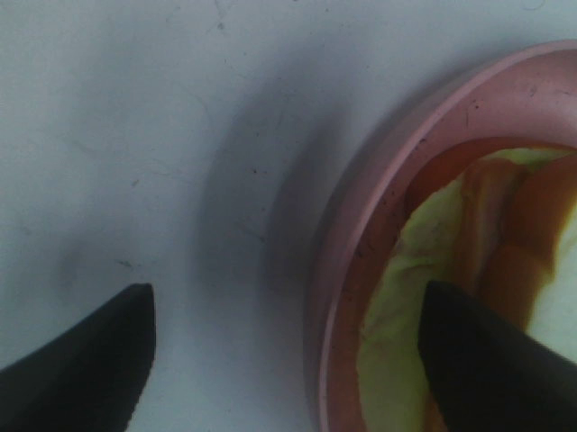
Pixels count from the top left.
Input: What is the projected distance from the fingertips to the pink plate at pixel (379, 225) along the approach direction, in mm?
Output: 43 millimetres in the pointing direction.
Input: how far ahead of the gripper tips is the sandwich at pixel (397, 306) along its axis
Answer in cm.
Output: 3.3 centimetres or so.
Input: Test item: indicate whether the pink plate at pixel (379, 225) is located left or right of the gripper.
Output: Right, that's it.
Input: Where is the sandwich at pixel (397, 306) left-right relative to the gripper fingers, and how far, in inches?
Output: Approximately 1.5 inches right.
